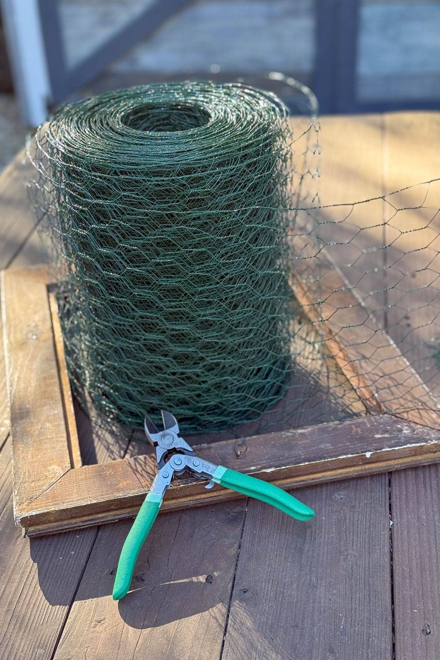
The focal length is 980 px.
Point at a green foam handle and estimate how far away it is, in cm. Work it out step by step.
Pixel: (135, 543)
Edges: (114, 600), (155, 493)
Size in the image = sqrt((155 - 114)^2 + (600 - 493)^2) = 115 px
True size: about 8.9 cm
Distance = focal length * true size / size in the image = 980 * 8.9 / 115 = 75.8 cm
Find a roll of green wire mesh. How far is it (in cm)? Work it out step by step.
Pixel: (173, 249)
Edges: (154, 85), (189, 431)
Size in the image = sqrt((189 - 154)^2 + (431 - 85)^2) = 348 px
True size: about 30.2 cm
Distance = focal length * true size / size in the image = 980 * 30.2 / 348 = 85.0 cm
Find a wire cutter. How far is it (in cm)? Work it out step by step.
Pixel: (202, 470)
Edges: (124, 541), (271, 484)
Size in the image = sqrt((271 - 124)^2 + (541 - 484)^2) = 158 px
True size: about 12.6 cm
Distance = focal length * true size / size in the image = 980 * 12.6 / 158 = 78.2 cm
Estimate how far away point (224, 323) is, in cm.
85.9
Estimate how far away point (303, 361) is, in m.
0.979
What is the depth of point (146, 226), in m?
0.807
